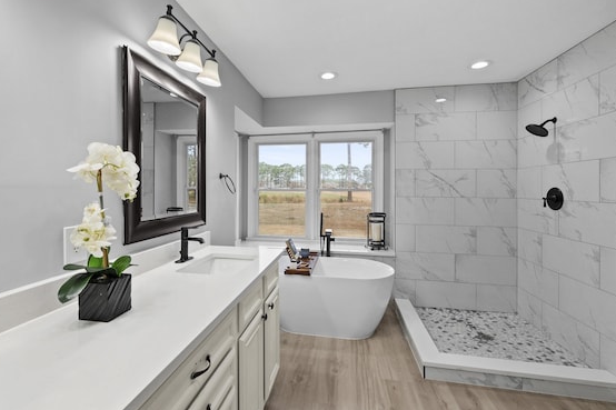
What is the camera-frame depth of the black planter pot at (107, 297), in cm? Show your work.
Opposite edges: (78, 297), (131, 297)
Physical size across the line of sight ~ 16.1 cm
Size in the image = 131 - 78 = 53 px
Focal length ~ 300 px
Distance from the camera = focal length * physical size / size in the image = 300 * 16.1 / 53 = 91.1 cm
